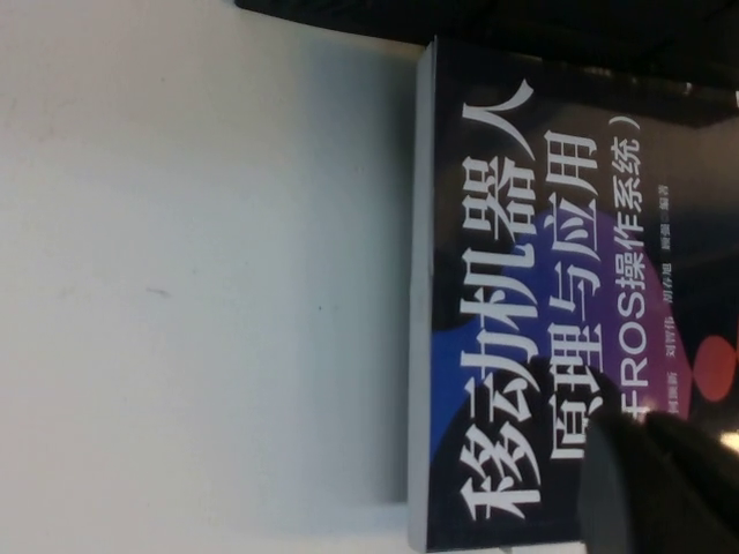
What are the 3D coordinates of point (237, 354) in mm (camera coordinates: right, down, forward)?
(-46, 26, 237)

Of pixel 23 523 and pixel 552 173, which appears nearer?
pixel 23 523

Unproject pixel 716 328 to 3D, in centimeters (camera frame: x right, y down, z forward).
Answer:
(13.7, 1.9, 27.8)

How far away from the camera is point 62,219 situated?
0.224 metres

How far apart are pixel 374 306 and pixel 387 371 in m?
0.024

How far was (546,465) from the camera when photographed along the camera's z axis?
9.35 inches

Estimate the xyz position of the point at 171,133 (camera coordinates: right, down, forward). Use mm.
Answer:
(-70, -51, 243)

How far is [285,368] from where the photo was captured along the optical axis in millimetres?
242

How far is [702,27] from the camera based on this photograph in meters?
0.268

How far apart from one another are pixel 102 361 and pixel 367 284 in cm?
9.6

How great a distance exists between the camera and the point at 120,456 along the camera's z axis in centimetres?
21.7

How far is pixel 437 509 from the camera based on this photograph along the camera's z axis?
0.723 ft

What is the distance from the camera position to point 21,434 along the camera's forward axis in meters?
0.208

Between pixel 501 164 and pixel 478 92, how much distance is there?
28mm

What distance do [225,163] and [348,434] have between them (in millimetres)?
106

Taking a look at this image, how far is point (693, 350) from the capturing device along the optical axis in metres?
0.271

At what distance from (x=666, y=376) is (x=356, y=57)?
173 mm

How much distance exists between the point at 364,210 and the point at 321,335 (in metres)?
0.052

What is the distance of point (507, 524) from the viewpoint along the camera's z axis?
0.228 m

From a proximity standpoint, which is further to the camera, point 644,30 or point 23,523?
point 644,30

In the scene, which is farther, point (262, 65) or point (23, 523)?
point (262, 65)
